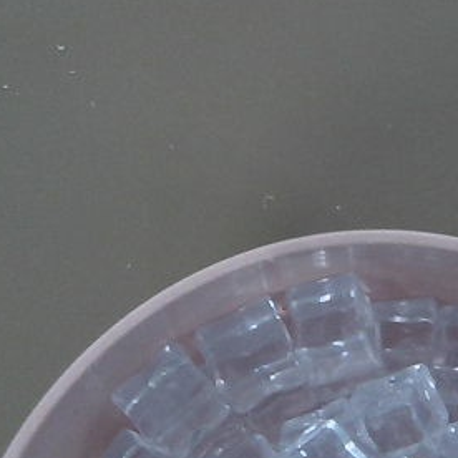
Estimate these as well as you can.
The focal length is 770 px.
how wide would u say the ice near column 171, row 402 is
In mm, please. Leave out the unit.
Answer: 23
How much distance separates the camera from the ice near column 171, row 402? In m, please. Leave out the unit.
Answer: 0.217
